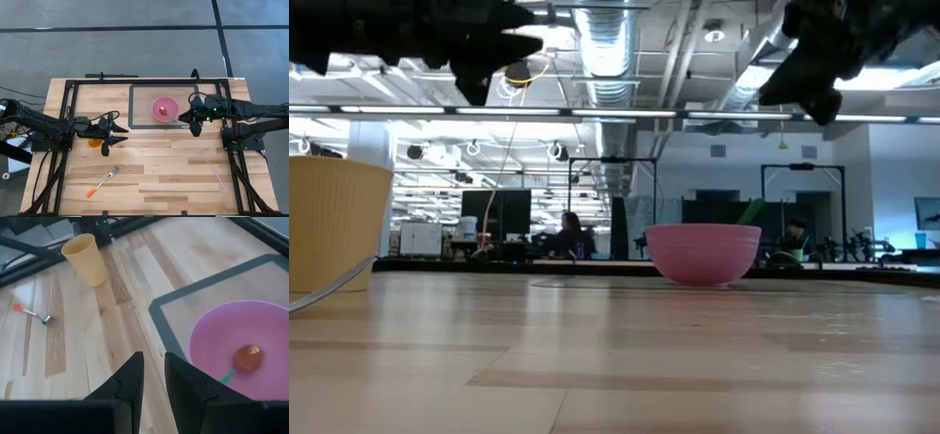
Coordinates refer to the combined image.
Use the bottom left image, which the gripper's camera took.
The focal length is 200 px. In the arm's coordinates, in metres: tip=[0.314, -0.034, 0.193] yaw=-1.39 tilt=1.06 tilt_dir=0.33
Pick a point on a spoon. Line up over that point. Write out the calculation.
Spoon: at (244, 360)
Where the gripper would land: (184, 433)
Error right in the image ≈ 0.098 m
Error up in the image ≈ 0.082 m
Image right, in the arm's axes = (cos(yaw), sin(yaw)) = (cos(-1.39), sin(-1.39)) = (0.180, -0.984)
Image up, in the arm's axes = (-sin(yaw), cos(yaw)) = (0.984, 0.180)
Move = error right × image right + error up × image up = 0.098 × (0.180, -0.984) + 0.082 × (0.984, 0.180) = (0.098, -0.082) m
New position = tip + move = (0.314, -0.034) + (0.098, -0.082) = (0.412, -0.116) m
Length of the move = √(0.098² + (-0.082)²) = 0.128 m
Already lined up (within 0.02 m)? 0.128 ≥ 0.02, so no
